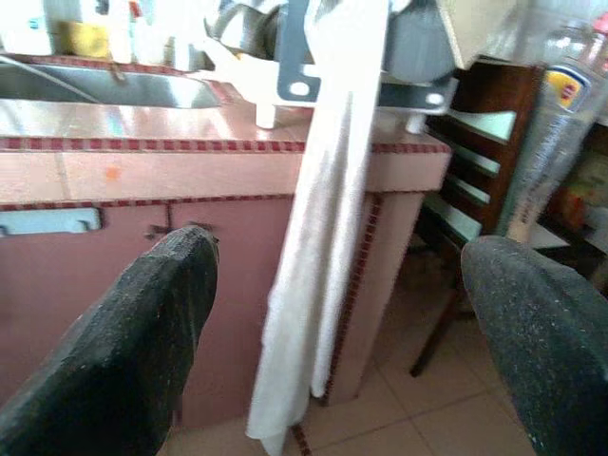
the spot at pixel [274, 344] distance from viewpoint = 26.8 inches
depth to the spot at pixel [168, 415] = 2.8 inches
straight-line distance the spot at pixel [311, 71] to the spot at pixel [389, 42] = 4.3 inches
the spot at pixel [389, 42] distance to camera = 18.8 inches
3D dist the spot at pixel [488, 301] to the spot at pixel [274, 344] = 24.9 inches
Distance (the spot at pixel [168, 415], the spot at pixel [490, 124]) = 33.8 inches
